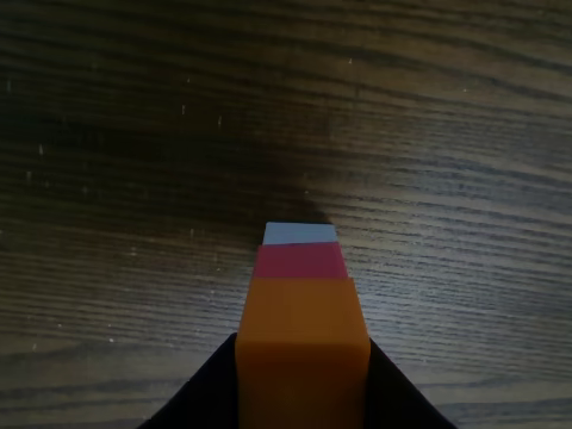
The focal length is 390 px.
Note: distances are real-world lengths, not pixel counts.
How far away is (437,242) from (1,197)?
0.17 meters

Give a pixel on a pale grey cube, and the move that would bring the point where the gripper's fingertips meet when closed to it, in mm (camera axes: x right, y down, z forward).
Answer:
[302, 234], offset (3, -29, 40)

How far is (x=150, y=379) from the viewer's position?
0.17m

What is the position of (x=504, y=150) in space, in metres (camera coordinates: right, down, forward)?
(0.081, -0.023, 0.139)

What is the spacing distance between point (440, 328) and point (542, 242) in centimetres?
5.3

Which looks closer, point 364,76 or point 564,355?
point 364,76

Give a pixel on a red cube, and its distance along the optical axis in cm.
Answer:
[300,260], 11.4 cm

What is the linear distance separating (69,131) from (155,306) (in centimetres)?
7.4

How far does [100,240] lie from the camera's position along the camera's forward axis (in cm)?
15.0

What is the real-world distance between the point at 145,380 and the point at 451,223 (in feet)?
0.47

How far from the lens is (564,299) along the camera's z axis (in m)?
0.16

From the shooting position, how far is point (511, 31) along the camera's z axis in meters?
0.13

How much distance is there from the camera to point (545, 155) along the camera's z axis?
0.14m

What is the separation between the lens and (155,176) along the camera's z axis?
0.469 ft

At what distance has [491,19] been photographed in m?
0.13

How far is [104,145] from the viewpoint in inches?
5.51

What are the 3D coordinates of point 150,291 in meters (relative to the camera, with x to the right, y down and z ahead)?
(-0.054, 0.031, 0.156)

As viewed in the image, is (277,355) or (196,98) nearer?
(277,355)

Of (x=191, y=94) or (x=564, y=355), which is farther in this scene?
(x=564, y=355)

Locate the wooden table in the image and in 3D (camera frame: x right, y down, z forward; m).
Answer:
(518, 179), at (0.088, -0.013, 0.142)

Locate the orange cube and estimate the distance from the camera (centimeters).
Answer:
[302,321], 8.4 centimeters
